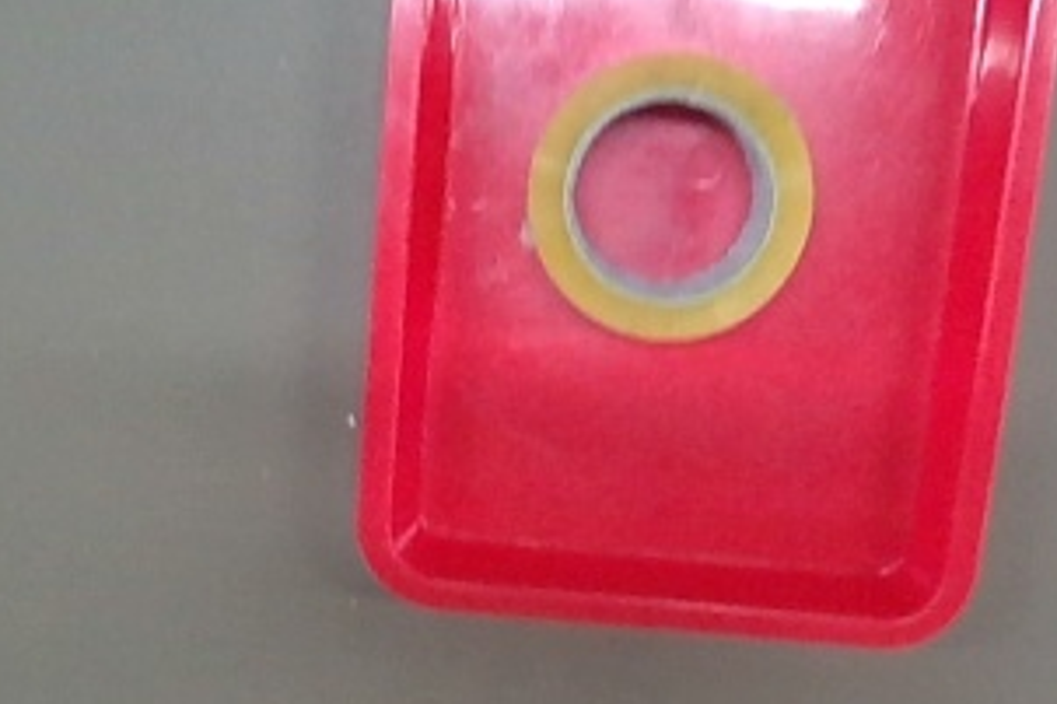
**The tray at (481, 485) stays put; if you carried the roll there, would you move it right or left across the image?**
Left.

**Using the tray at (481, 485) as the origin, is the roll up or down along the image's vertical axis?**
Up.

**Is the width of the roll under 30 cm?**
Yes.

